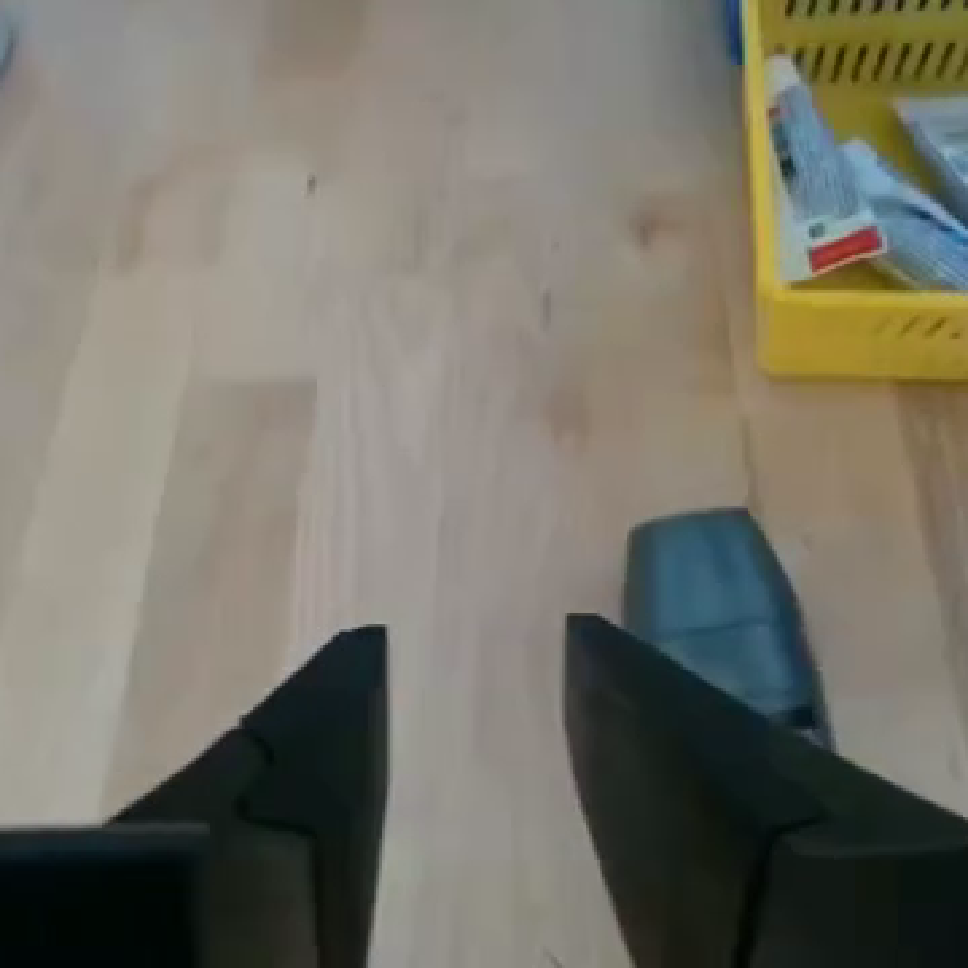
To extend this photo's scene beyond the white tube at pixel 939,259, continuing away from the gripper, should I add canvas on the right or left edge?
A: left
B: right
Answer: B
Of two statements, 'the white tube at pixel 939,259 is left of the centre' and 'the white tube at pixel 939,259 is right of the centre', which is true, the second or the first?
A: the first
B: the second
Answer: B
